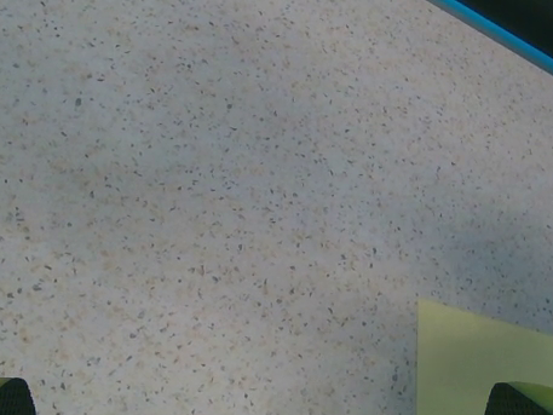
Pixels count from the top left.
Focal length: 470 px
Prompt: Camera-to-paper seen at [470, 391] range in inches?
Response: 12.6 inches.

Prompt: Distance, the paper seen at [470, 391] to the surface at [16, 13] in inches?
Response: 14.8 inches.

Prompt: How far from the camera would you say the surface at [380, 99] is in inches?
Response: 15.1 inches.

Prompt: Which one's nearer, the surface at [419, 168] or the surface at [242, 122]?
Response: The surface at [242, 122].

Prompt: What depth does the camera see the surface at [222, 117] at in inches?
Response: 12.2 inches.

